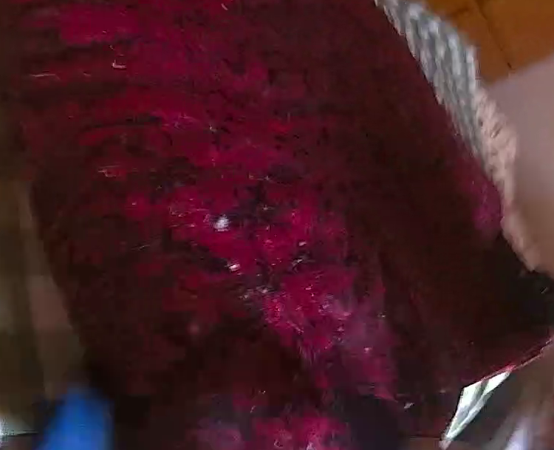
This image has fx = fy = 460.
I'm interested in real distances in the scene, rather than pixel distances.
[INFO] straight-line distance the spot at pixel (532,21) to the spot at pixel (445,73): 0.50 meters
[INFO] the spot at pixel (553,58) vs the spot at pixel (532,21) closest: The spot at pixel (532,21)
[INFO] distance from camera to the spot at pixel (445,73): 0.59 meters
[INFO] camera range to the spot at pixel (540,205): 1.09 meters
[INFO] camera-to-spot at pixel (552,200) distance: 1.07 meters
